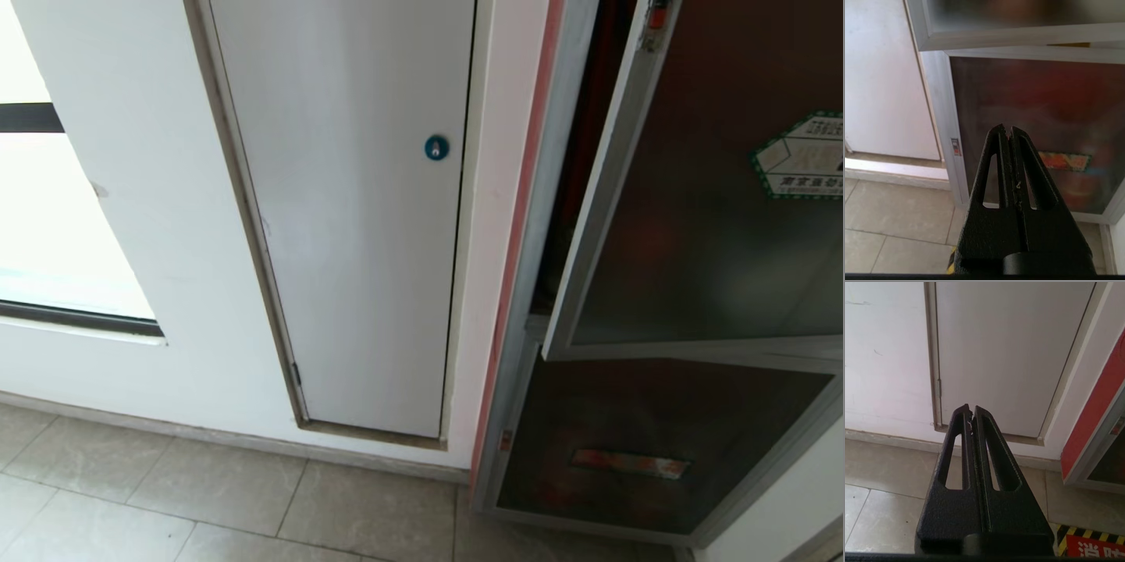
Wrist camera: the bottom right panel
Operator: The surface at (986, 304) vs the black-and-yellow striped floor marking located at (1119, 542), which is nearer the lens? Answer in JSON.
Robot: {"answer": "surface at (986, 304)"}
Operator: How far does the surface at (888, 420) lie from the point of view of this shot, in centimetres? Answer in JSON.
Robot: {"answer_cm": 128.3}
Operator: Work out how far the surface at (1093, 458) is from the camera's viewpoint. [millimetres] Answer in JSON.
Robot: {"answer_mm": 1048}
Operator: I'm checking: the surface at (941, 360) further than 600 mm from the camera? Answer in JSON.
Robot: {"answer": true}
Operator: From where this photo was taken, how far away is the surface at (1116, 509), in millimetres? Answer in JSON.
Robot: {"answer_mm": 1305}
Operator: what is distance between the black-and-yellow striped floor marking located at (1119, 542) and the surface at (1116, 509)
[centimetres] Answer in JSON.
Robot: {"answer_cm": 16.3}
